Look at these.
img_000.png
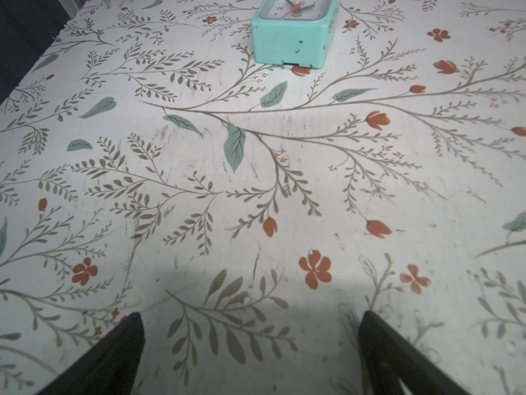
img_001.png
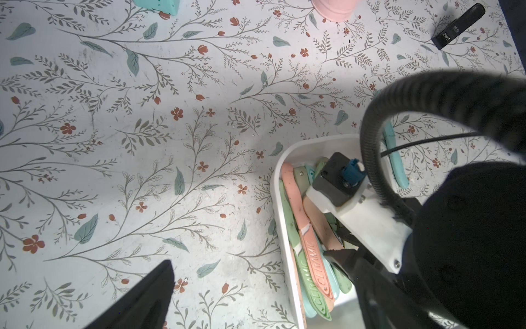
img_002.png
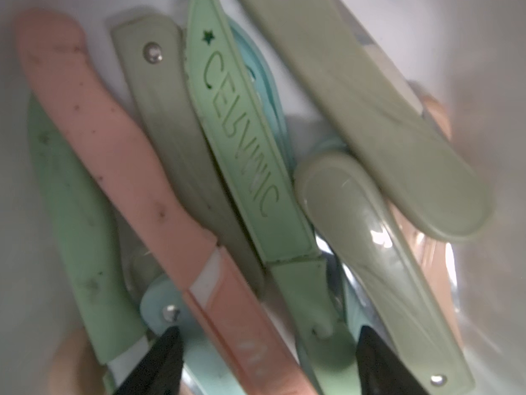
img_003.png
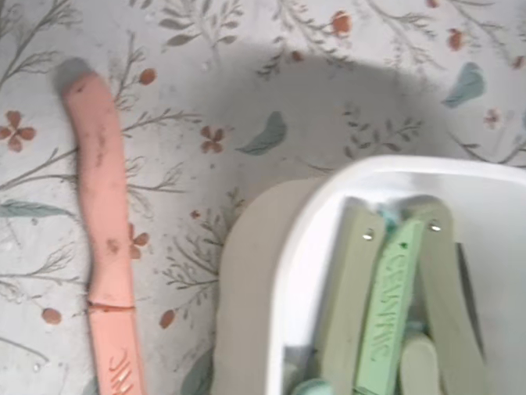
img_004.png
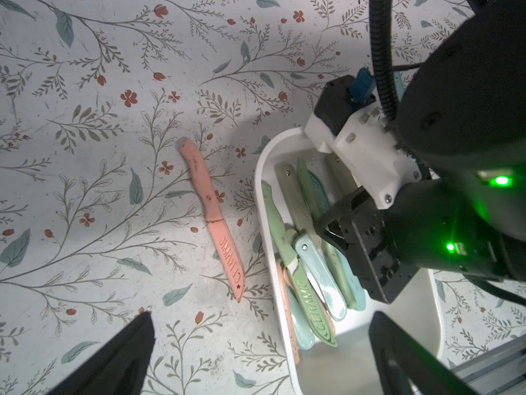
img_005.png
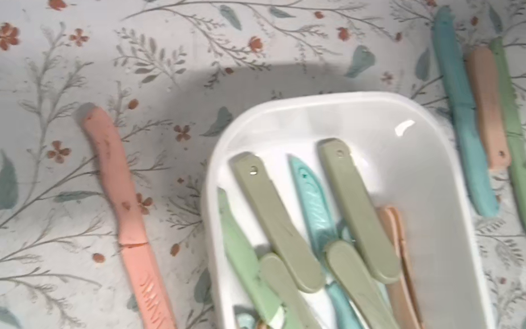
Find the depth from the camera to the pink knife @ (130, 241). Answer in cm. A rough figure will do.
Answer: 23 cm.
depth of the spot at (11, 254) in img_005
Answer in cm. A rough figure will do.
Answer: 21 cm.
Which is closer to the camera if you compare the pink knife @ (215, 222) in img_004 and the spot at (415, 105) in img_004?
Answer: The spot at (415, 105) in img_004.
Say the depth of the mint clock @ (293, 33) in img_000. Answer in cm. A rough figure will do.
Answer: 17 cm.
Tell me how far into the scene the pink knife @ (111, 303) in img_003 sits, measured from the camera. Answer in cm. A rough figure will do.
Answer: 20 cm.
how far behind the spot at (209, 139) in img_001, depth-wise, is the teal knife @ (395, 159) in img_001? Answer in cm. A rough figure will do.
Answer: 5 cm.
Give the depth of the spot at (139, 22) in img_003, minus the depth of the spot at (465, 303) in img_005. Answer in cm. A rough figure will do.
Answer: -5 cm.
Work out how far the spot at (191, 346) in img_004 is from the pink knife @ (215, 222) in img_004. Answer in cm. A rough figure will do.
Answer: 12 cm.
